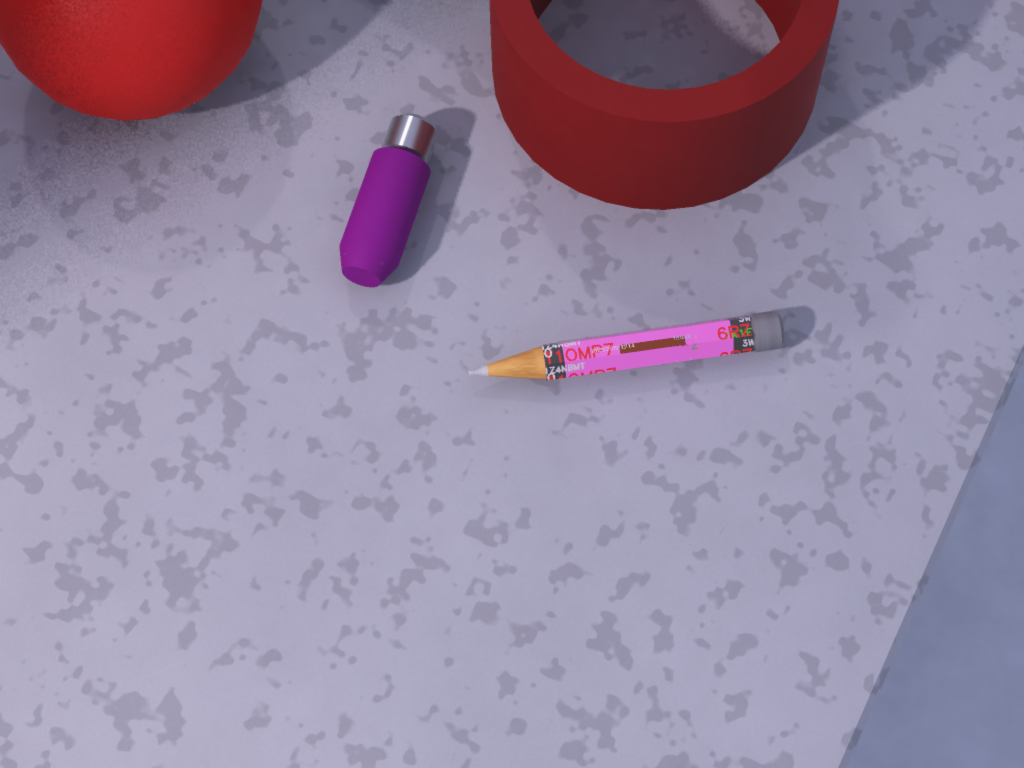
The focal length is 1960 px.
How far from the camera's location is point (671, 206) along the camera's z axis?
1.824 feet

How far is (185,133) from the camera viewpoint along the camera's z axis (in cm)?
57.0

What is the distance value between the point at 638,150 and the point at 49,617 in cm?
19.9

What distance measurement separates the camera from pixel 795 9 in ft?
1.810

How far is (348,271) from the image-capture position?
1.770 feet

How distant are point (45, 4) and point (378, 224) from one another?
105mm

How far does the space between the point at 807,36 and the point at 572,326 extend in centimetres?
10.1

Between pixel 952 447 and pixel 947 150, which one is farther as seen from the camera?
pixel 947 150

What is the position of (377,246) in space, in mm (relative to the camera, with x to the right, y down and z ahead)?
(-37, -38, 535)

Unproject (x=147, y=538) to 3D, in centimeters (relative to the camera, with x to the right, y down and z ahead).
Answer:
(-9.7, 4.1, 52.0)

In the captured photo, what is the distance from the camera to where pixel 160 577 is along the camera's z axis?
516 millimetres

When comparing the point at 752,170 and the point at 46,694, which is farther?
the point at 752,170

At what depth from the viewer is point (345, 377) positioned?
538 mm

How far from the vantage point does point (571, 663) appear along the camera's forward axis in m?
0.505

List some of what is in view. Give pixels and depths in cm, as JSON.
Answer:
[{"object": "pencil", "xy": [643, 348], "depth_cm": 52.9}]

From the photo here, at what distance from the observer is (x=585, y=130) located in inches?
20.78

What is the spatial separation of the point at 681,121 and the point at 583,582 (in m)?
0.123
